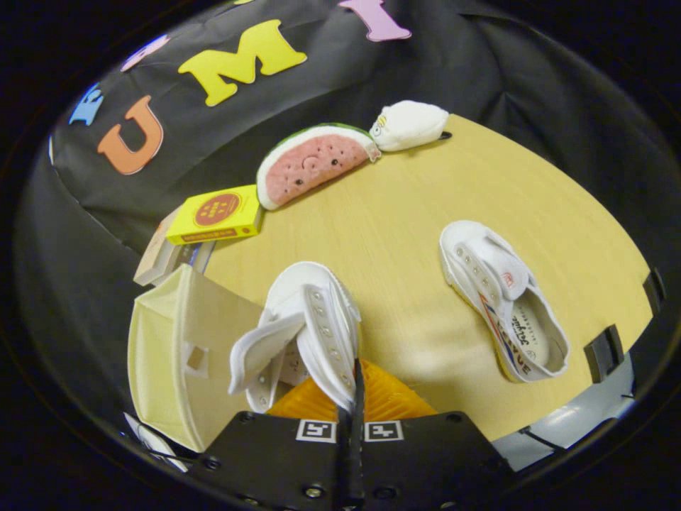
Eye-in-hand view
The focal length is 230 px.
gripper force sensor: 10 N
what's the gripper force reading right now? 10 N
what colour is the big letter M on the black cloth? The letter M is yellow.
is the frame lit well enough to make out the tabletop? yes, bright and clear
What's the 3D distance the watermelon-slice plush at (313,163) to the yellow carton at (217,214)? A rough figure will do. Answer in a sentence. Taking depth into account, the watermelon-slice plush at (313,163) and the yellow carton at (217,214) are 271 mm apart.
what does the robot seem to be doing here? picking up or placing a shoe
